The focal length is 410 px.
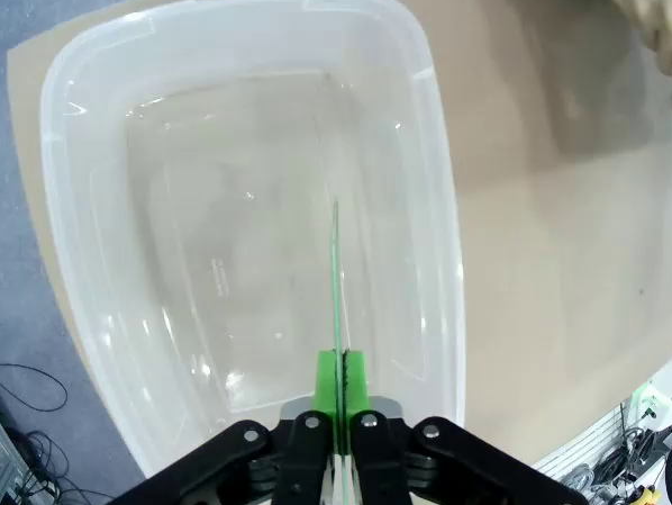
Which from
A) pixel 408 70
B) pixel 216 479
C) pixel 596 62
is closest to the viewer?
pixel 216 479

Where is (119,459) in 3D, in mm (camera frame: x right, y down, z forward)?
(-764, 727, 1155)

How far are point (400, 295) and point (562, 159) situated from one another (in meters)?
0.23

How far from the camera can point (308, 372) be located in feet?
1.08

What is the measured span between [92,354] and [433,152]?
21.8 centimetres

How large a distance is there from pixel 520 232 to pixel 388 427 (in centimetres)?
31.1

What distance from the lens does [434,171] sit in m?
0.22

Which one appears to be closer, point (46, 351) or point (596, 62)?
point (596, 62)

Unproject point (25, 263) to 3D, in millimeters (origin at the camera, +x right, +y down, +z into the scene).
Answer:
(-923, 34, 954)

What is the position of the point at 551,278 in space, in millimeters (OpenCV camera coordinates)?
(225, 27, 383)

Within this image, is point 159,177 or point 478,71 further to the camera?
point 478,71

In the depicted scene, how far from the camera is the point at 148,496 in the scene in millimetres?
72

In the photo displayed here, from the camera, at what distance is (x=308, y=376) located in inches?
12.98

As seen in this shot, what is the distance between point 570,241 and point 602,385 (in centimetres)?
24.5

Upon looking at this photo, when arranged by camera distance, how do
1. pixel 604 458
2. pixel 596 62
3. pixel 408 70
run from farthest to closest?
pixel 604 458 > pixel 596 62 > pixel 408 70

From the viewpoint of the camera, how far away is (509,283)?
1.206 feet

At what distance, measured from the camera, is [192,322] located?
0.29m

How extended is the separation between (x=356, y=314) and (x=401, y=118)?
0.535 feet

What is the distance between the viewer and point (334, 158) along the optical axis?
30.0 centimetres

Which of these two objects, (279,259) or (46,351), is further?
(46,351)

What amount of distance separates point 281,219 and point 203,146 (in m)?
0.08

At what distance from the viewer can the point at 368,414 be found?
0.11 m

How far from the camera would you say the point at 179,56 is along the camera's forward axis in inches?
8.33
